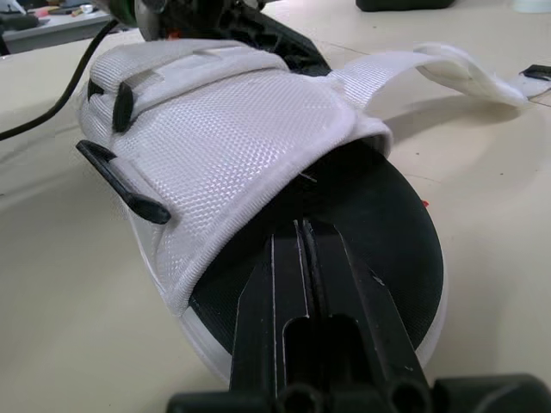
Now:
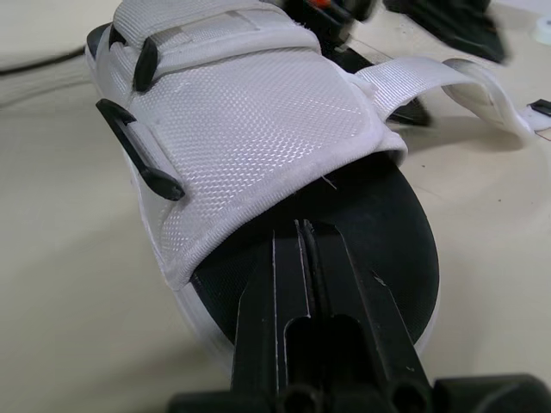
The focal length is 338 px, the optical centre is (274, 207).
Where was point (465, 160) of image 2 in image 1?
[458, 138]
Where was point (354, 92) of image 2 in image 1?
[323, 91]
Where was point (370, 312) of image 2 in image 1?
on the gripper
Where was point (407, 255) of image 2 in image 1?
[404, 242]
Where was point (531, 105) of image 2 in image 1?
[524, 72]
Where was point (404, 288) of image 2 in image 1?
[405, 277]
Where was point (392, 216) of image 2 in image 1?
[382, 205]
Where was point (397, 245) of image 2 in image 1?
[391, 234]
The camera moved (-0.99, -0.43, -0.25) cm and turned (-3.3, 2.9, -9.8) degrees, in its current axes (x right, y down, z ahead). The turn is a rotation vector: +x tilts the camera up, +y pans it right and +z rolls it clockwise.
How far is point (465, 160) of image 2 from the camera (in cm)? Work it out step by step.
Same point in image 1: (458, 138)
Lens distortion: small
With the camera's turn undone = (458, 138) rotated by (3.3, -2.9, 9.8) degrees = (449, 150)
Disparity in x = 449 - 465 = -16 px
Pixels from centre = 449 - 274 = 175 px
Depth = (focal length * move right - pixels from centre * move ahead) / disparity = (338 * (-0.99) - 175 * (-0.25)) / (-16) = (-334.62 - (-43.75)) / (-16) = -290.87 / (-16) = 18.2 cm
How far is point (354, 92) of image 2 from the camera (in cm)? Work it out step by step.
Same point in image 1: (323, 91)
Lens distortion: small
With the camera's turn undone = (323, 91) rotated by (3.3, -2.9, 9.8) degrees = (327, 79)
Disparity in x = 327 - 354 = -27 px
Pixels from centre = 327 - 274 = 53 px
Depth = (focal length * move right - pixels from centre * move ahead) / disparity = (338 * (-0.99) - 53 * (-0.25)) / (-27) = (-334.62 - (-13.25)) / (-27) = -321.37 / (-27) = 11.9 cm
